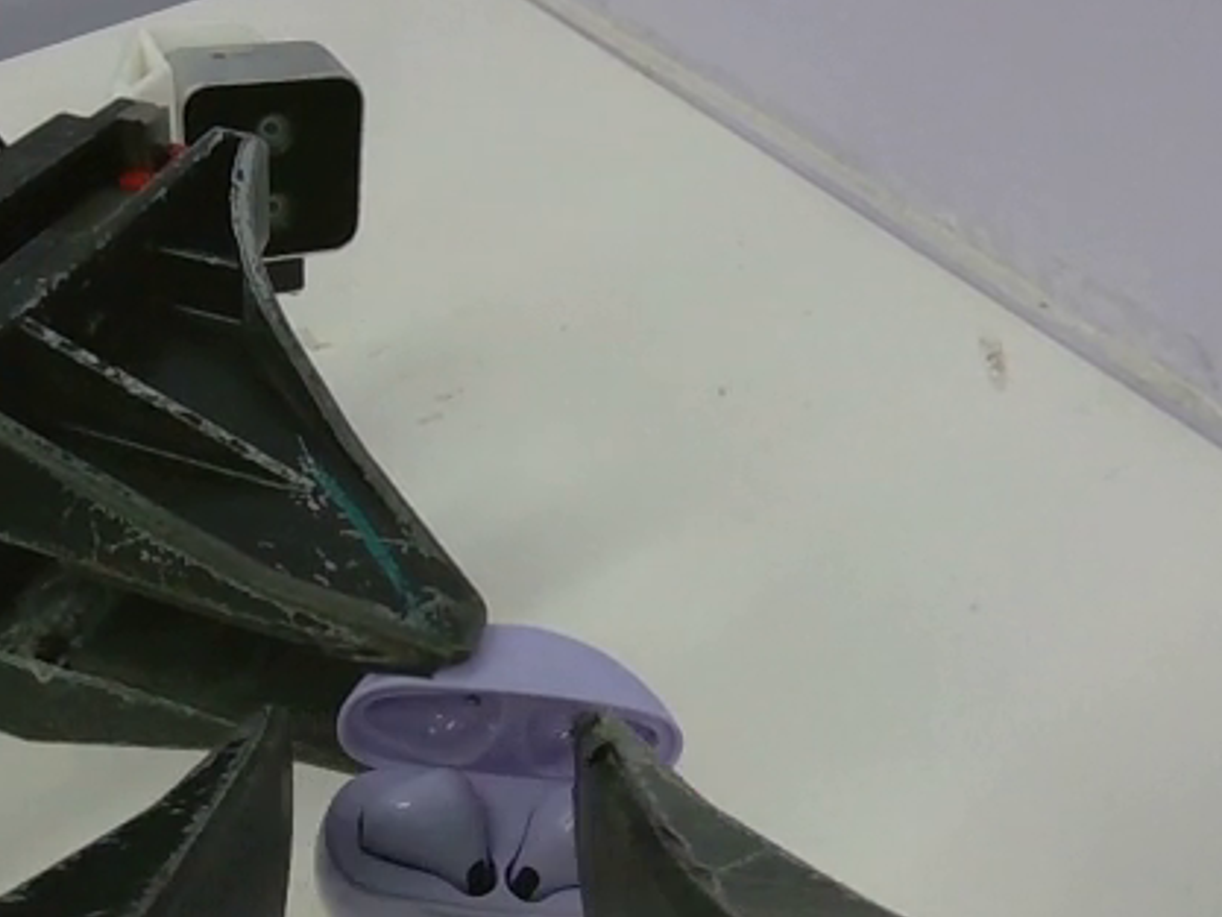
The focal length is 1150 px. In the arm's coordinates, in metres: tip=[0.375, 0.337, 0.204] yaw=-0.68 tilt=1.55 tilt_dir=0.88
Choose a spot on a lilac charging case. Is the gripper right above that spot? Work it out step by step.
Lilac charging case: at (490, 719)
Where the gripper would land: (431, 756)
Error right in the image ≈ 0.007 m
Error up in the image ≈ 0.003 m
Image right, in the arm's axes = (cos(yaw), sin(yaw)) = (cos(-0.68), sin(-0.68)) = (0.778, -0.629)
Image up, in the arm's axes = (-sin(yaw), cos(yaw)) = (0.629, 0.778)
Move = error right · image right + error up · image up = 0.007 · (0.778, -0.629) + 0.003 · (0.629, 0.778) = (0.007, -0.002) m
Target = tip + move = (0.375, 0.337) + (0.007, -0.002) = (0.382, 0.335) m
Length of the move = √(0.007² + (-0.002)²) = 0.007 m
Lined up (within 0.02 m)? 0.007 < 0.02, so yes
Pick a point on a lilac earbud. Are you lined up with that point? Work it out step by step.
Lilac earbud: at (420, 818)
Where the gripper would land: (431, 756)
Error right in the image ≈ -0.002 m
Error up in the image ≈ -0.009 m
Image right, in the arm's axes = (cos(yaw), sin(yaw)) = (cos(-0.68), sin(-0.68)) = (0.778, -0.629)
Image up, in the arm's axes = (-sin(yaw), cos(yaw)) = (0.629, 0.778)
Move = error right · image right + error up · image up = -0.002 · (0.778, -0.629) + (-0.009) · (0.629, 0.778) = (-0.007, -0.006) m
Target = tip + move = (0.375, 0.337) + (-0.007, -0.006) = (0.368, 0.331) m
Length of the move = √((-0.007)² + (-0.006)²) = 0.009 m
Lined up (within 0.02 m)? 0.009 < 0.02, so yes
